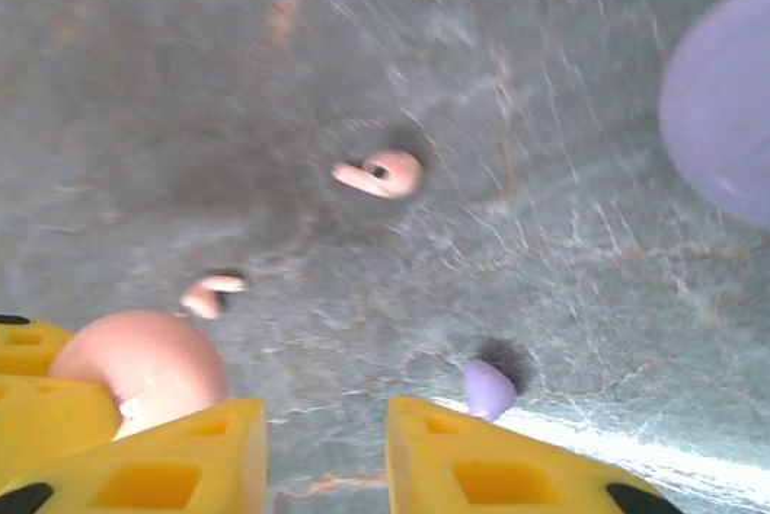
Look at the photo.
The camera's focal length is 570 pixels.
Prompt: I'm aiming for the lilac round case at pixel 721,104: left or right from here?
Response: Right, as far as I can tell.

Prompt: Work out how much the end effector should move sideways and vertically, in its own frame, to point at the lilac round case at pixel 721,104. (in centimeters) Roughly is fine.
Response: The gripper should go 8cm to the right and 4cm up.

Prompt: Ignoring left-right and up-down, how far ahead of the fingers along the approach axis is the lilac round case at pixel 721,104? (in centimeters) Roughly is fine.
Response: About 4cm.

